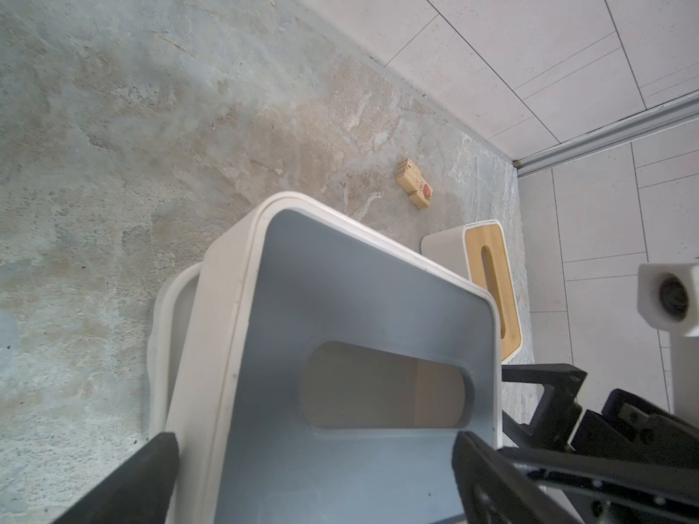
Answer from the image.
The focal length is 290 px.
Tell me the distance from the viewpoint to the grey-topped box at x=364, y=326. [cm] Just the number. -> 12.1
Tell me the distance from the viewpoint to the small wooden block at x=414, y=182. [cm] Just the number. -> 40.0
Tell me the distance from the viewpoint to the point at x=467, y=506. [cm] Just the number. -> 8.6
Tell me the distance from the viewpoint to the point at x=573, y=101. [cm] Just the number. -> 54.7
Tell me the distance from the viewpoint to the point at x=583, y=363. [cm] Just the number. -> 64.1
Tell me the distance from the viewpoint to the point at x=457, y=326. [cm] Just the number. -> 16.1
What's the depth of the point at x=195, y=463 in this frame (cm)? Just the number. -> 7.6
What's the depth of the point at x=264, y=252 in this frame (cm)? Just the number. -> 9.8
